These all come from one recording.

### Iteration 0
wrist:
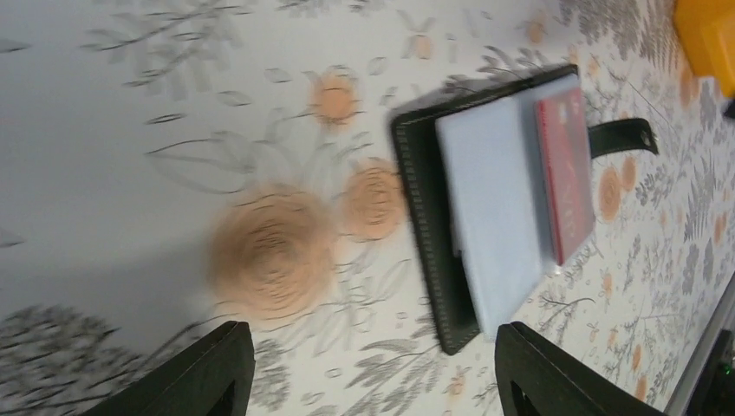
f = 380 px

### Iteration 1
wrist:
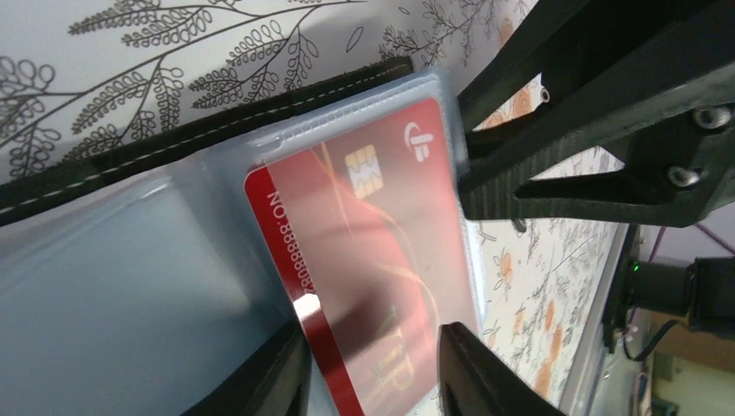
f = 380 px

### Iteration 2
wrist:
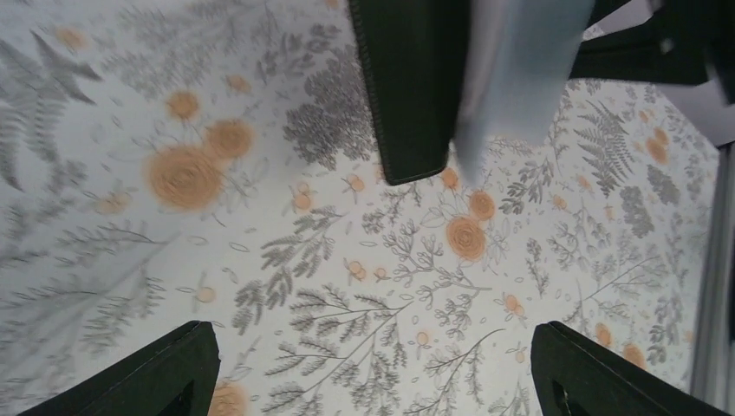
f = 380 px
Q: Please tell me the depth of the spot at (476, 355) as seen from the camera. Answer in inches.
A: 11.0 in
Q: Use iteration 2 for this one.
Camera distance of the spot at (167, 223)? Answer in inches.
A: 9.0 in
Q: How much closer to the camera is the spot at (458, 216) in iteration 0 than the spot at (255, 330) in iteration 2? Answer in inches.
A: 3.1 in
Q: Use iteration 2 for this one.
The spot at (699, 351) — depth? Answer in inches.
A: 15.3 in
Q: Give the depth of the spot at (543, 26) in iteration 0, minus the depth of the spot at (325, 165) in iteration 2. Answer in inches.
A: -3.4 in
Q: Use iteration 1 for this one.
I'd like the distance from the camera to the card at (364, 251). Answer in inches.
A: 3.6 in
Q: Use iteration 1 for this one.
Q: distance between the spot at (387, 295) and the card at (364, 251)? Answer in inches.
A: 0.6 in
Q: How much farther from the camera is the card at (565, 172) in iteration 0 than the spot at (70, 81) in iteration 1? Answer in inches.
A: 5.2 in
